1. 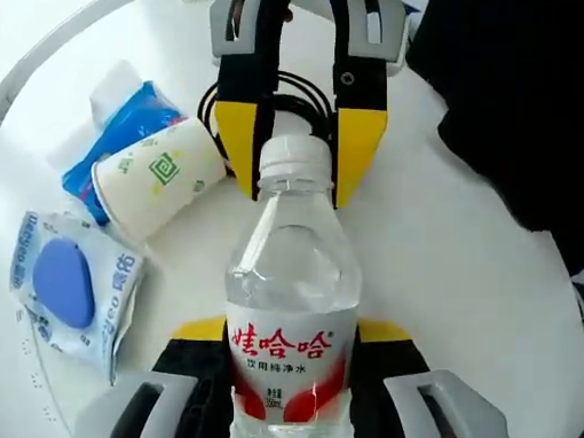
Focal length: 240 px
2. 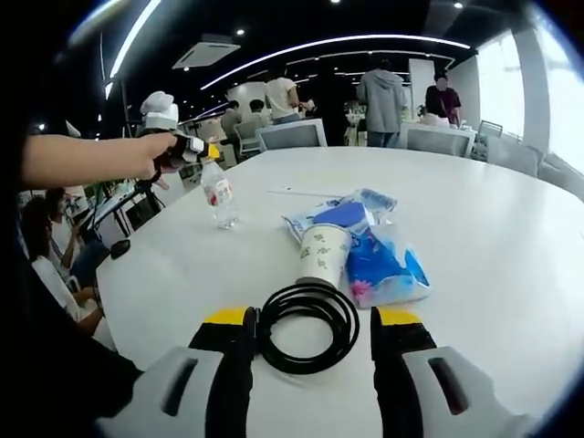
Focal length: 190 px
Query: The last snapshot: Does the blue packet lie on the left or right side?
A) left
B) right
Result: B) right
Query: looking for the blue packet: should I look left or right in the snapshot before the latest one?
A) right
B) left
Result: B) left
